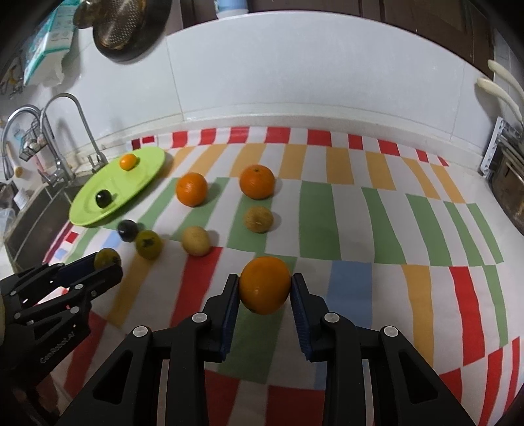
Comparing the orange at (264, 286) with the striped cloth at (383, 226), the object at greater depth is the striped cloth.
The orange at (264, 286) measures 1.1 in across.
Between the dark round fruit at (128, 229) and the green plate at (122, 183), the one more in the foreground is the dark round fruit.
